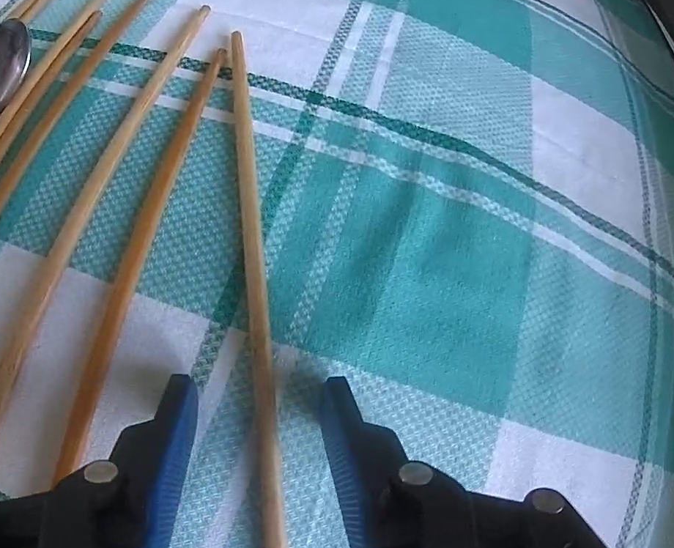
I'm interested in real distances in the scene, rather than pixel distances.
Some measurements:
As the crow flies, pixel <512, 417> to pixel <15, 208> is 185 millimetres.
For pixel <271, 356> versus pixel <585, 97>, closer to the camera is pixel <271, 356>.
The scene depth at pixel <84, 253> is 126 millimetres.
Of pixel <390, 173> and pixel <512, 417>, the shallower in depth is pixel <512, 417>.
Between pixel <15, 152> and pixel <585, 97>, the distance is 280 millimetres.
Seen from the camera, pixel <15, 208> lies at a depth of 125 millimetres.
